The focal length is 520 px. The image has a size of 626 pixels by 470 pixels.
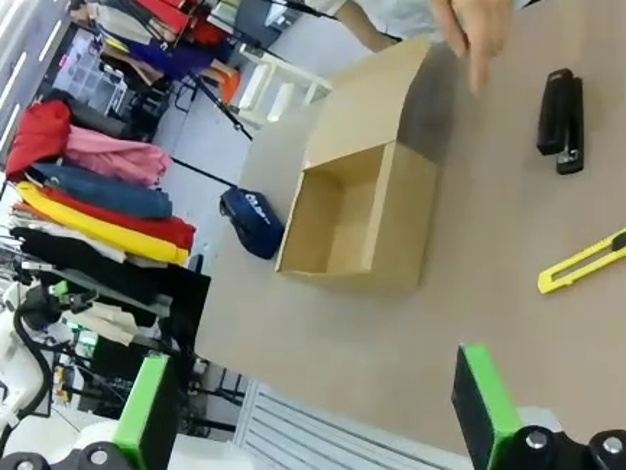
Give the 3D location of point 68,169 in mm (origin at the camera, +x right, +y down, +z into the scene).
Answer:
(-1026, -266, 2029)

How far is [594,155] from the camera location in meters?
0.506

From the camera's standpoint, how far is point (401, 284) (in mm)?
667

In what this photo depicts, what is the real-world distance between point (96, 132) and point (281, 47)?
2.355 metres

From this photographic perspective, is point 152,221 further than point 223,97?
No

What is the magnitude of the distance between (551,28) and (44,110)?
2.076 metres

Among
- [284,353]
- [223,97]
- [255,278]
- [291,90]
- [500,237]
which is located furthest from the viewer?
[223,97]

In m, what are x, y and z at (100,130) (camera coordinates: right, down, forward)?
(-0.964, -0.466, 2.214)

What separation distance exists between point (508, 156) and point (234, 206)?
59.4cm

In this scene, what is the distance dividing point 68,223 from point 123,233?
23.1 centimetres

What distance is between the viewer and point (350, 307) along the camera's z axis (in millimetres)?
791

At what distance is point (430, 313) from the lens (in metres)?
0.649

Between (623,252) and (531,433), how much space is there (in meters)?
0.423

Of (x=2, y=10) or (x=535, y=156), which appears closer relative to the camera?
(x=535, y=156)

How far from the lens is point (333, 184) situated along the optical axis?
900 millimetres

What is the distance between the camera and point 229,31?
4254 millimetres

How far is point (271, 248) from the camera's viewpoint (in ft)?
3.383

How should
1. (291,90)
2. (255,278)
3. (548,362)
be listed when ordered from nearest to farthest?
(548,362)
(255,278)
(291,90)

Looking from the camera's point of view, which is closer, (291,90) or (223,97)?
(291,90)

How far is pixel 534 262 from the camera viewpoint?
540 millimetres

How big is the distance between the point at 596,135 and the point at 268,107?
8.879ft

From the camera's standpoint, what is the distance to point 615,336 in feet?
1.411

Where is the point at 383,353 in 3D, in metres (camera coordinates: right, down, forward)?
(0.096, 0.160, 0.693)
